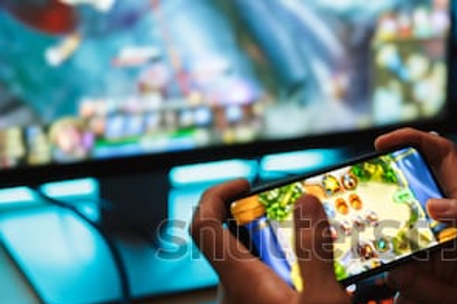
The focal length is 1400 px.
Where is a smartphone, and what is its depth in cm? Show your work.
Location: (352, 214)
Endpoints: (231, 230), (442, 196)
Span in the image = √((442 − 231)² + (230 − 196)²) = 214 px
True span ≈ 14.9 cm
Depth = focal length × true span / span in the image = 1400 × 14.9 / 214 = 97.5 cm
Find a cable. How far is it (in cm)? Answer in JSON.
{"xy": [110, 248], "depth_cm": 112.4}
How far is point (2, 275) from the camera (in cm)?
115.6
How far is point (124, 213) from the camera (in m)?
1.217
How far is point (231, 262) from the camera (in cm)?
86.8
